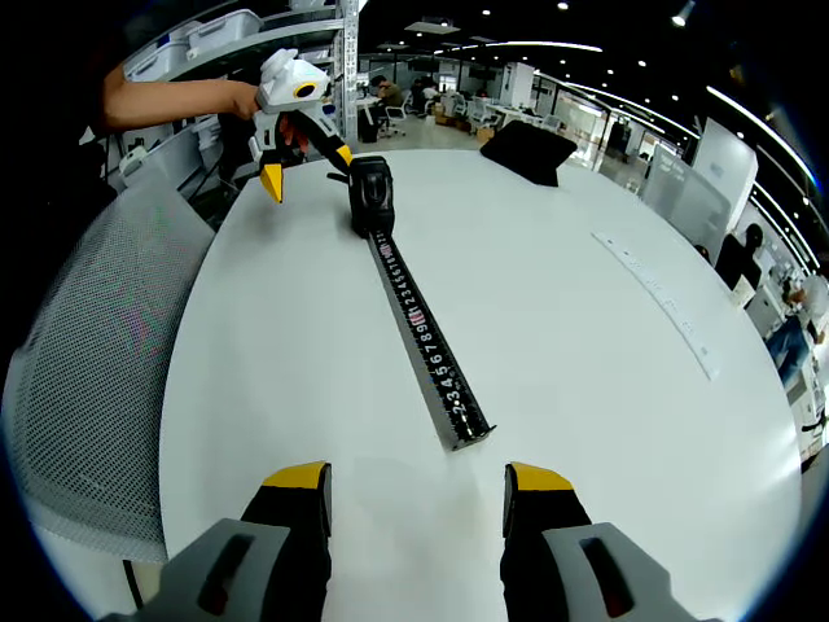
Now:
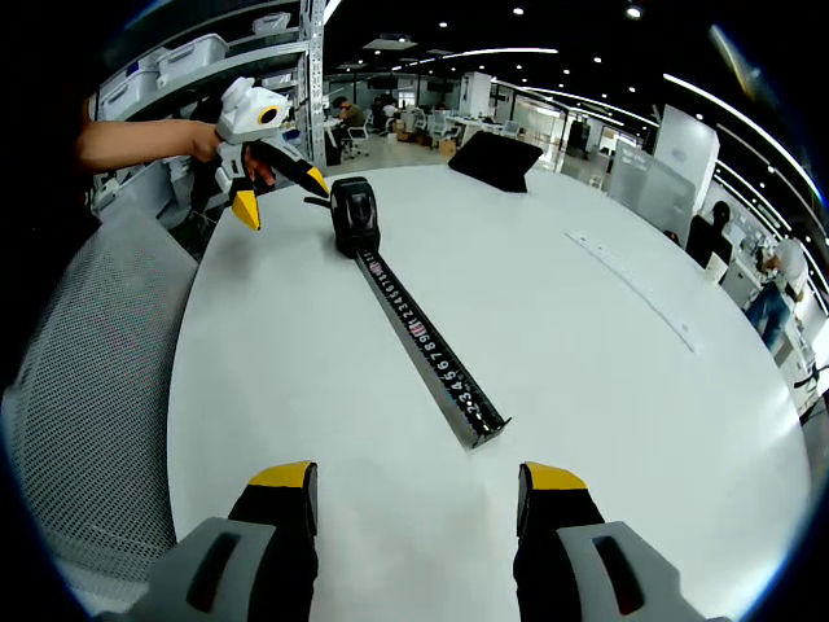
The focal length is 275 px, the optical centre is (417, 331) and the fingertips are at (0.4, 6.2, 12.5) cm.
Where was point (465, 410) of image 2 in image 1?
[451, 410]
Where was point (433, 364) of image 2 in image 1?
[426, 357]
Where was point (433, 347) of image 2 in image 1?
[429, 339]
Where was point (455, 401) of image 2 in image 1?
[442, 399]
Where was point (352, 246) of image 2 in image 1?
[365, 226]
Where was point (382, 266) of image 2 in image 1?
[392, 248]
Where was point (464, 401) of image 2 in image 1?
[451, 400]
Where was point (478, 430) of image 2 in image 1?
[460, 434]
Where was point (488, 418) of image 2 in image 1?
[473, 422]
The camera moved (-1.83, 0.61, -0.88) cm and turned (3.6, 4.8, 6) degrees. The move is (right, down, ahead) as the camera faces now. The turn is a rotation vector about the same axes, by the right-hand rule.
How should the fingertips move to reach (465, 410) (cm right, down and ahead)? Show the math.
In image 1: (451, 410)
Lens distortion: small
Corrected for the turn = (451, 410) rotated by (-3.6, -4.8, -6) degrees = (437, 425)
Shift in x = 437 - 465 = -28 px
Pixels from centre = 437 - 417 = 20 px
Depth = (focal length * move right - pixels from centre * move ahead) / shift = (275 * (-1.83) - 20 * (-0.88)) / (-28) = (-503.25 - (-17.6)) / (-28) = -485.65 / (-28) = 17.3 cm
Right of the camera ~ 3.2 cm
Down from the camera ~ 5.1 cm
Offset = (right, down, depth) - fingertips = (3.2, 5.1, 17.3) - (0.4, 6.2, 12.5) = (2.8, -1.1, 4.8) cm
Between the fingers? no
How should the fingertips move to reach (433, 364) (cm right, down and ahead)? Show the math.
In image 1: (426, 357)
Lens distortion: small
Corrected for the turn = (426, 357) rotated by (-3.6, -4.8, -6) degrees = (407, 375)
Shift in x = 407 - 433 = -26 px
Pixels from centre = 407 - 417 = -10 px
Depth = (focal length * move right - pixels from centre * move ahead) / shift = (275 * (-1.83) - (-10) * (-0.88)) / (-26) = (-503.25 - 8.8) / (-26) = -512.05 / (-26) = 19.7 cm
Right of the camera = (x - centre x) * depth / focal length = (433 - 417) * 19.7 / 275 = 1.1 cm
Down from the camera = (y - centre y) * depth / focal length = (364 - 331) * 19.7 / 275 = 2.4 cm
Offset = (right, down, depth) - fingertips = (1.1, 2.4, 19.7) - (0.4, 6.2, 12.5) = (0.7, -3.8, 7.2) cm
Between the fingers? no
